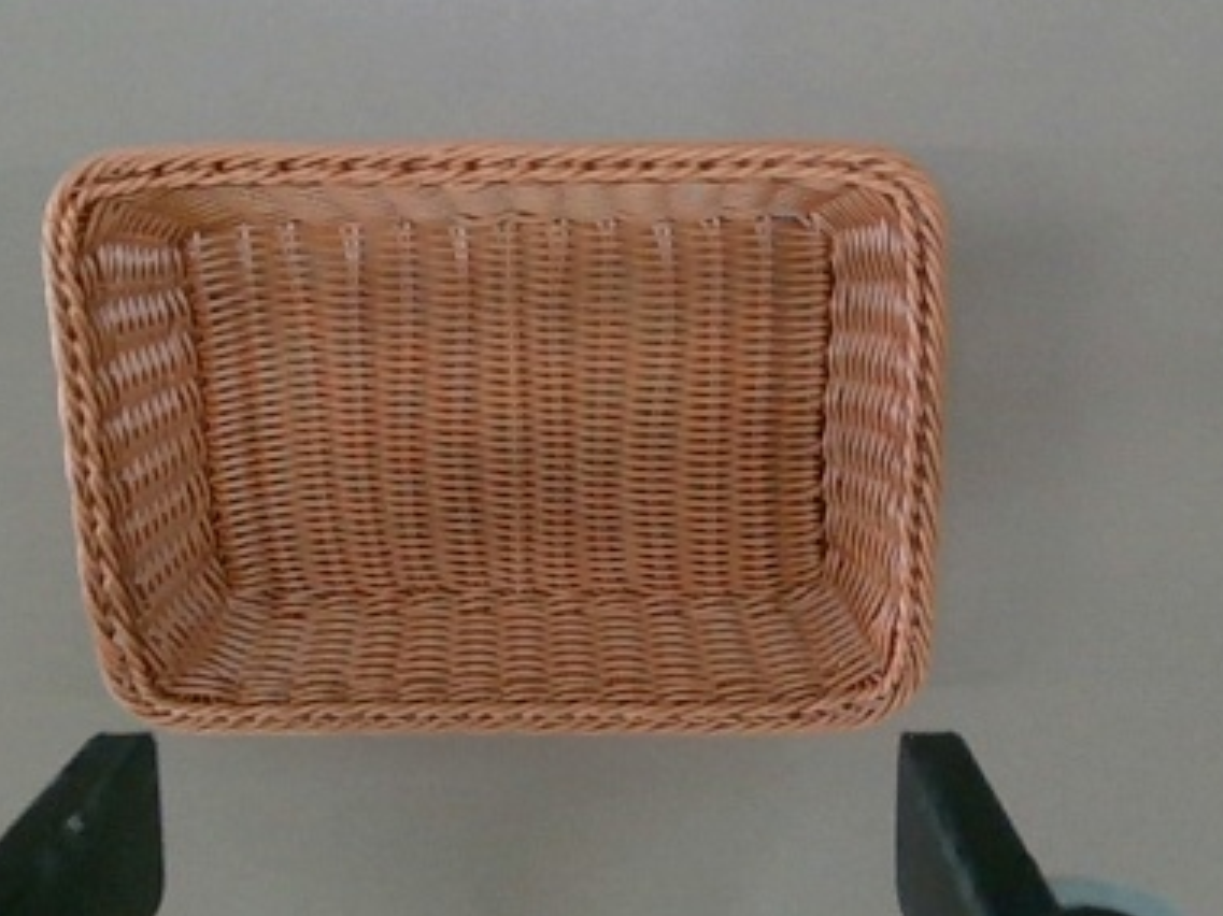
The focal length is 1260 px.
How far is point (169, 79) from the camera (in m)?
0.522
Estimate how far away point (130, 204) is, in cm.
48.4
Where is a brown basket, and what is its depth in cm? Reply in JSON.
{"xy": [466, 437], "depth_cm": 54.9}
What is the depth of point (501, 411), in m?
0.546
